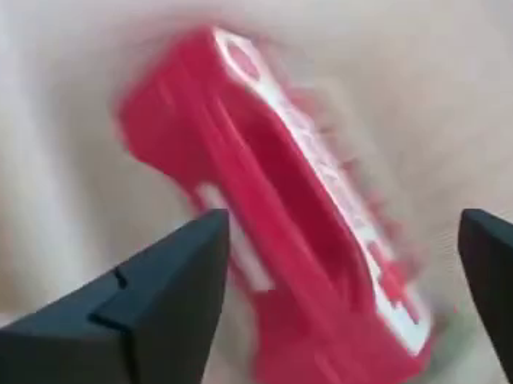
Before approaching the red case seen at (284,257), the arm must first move 2.5 centimeters to the left and 8.1 centimeters down.
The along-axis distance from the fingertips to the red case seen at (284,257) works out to 11.9 centimeters.
